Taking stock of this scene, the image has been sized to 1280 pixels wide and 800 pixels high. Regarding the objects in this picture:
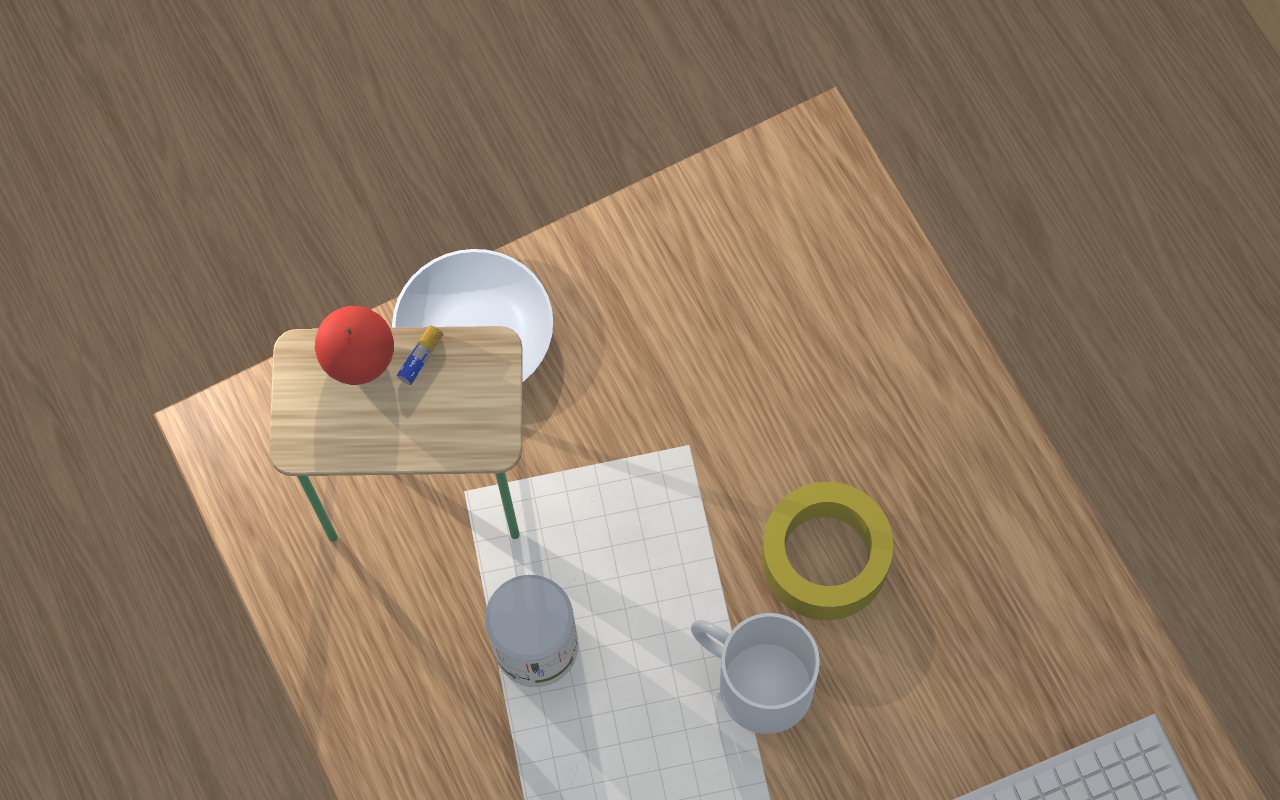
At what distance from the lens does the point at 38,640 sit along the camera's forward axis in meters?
3.126

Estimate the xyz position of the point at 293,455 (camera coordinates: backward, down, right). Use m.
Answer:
(-1.967, 0.045, -0.279)

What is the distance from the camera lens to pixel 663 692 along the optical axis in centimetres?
213.3

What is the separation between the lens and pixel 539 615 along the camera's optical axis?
2044 millimetres

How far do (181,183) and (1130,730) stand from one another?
1.715m

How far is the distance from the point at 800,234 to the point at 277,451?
1.868ft

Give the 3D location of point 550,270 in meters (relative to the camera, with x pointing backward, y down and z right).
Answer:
(-2.264, -0.120, -0.083)

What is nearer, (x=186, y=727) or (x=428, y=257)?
(x=186, y=727)

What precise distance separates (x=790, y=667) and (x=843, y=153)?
1.629 ft

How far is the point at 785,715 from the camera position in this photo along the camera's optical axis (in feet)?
6.747

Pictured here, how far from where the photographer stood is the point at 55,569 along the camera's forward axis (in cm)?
315.6

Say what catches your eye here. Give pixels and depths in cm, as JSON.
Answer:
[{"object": "mug", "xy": [764, 670], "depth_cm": 213.3}, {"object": "battery", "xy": [420, 355], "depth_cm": 197.8}]

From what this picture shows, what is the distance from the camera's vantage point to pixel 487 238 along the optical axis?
3.297m

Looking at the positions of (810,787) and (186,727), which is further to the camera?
(186,727)

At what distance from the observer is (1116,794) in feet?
6.824

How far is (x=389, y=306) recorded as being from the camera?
7.400ft

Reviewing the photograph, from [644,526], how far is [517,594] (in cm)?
17.7

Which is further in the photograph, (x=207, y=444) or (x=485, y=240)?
(x=485, y=240)
